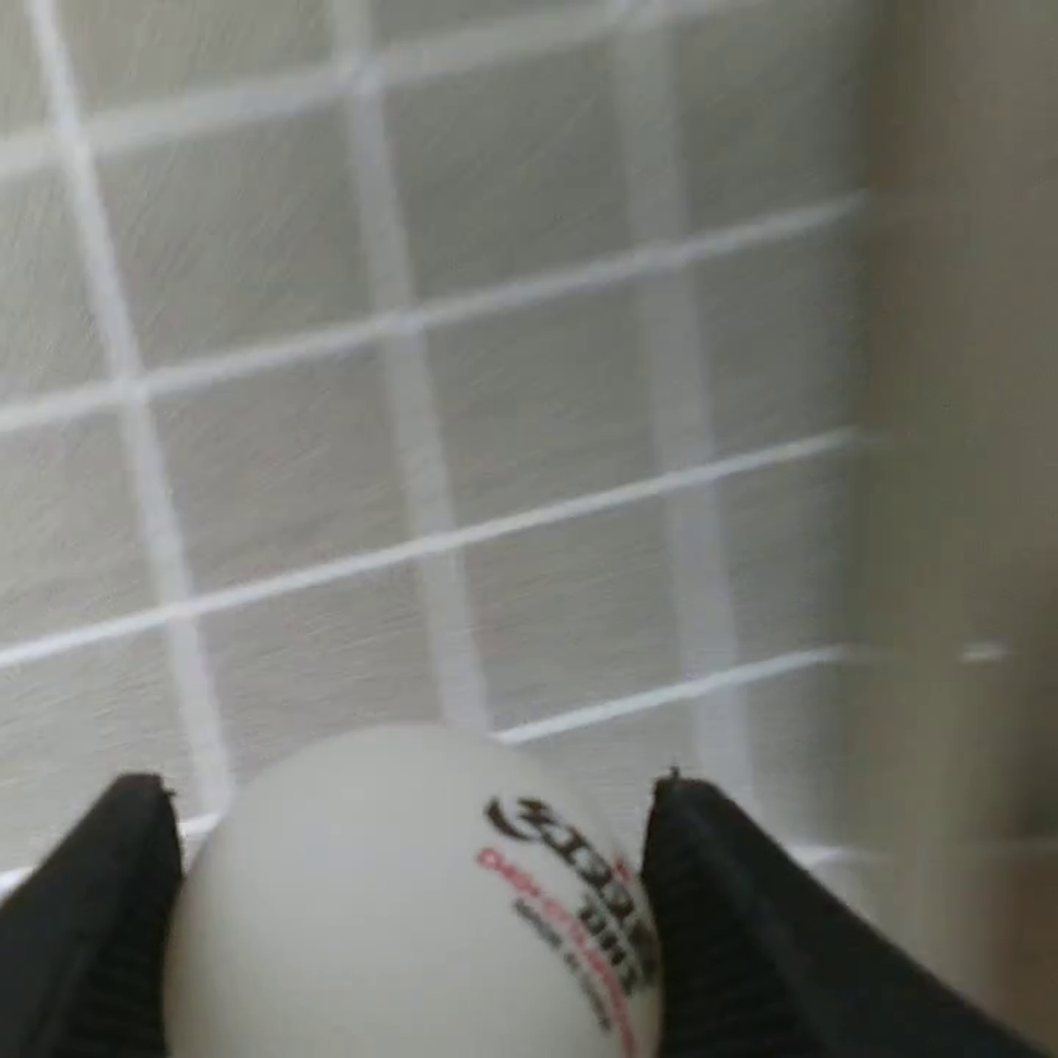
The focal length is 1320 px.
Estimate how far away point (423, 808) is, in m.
0.10
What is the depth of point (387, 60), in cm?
24.3
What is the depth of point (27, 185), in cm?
23.8
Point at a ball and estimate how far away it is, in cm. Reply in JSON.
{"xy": [412, 908], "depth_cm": 9.6}
